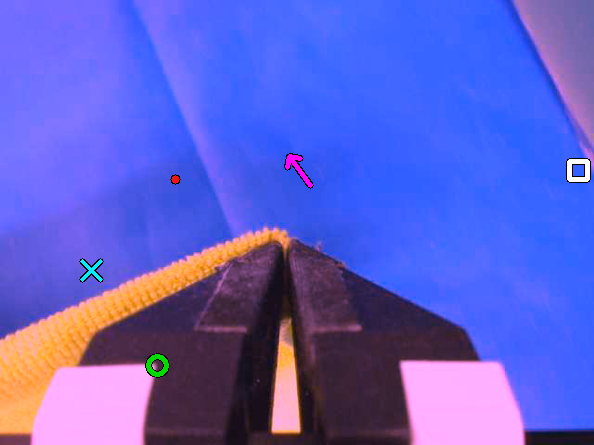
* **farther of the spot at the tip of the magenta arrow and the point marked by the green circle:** The spot at the tip of the magenta arrow.
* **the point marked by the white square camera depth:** 293 mm.
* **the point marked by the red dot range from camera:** 272 mm.
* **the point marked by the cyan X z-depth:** 257 mm.
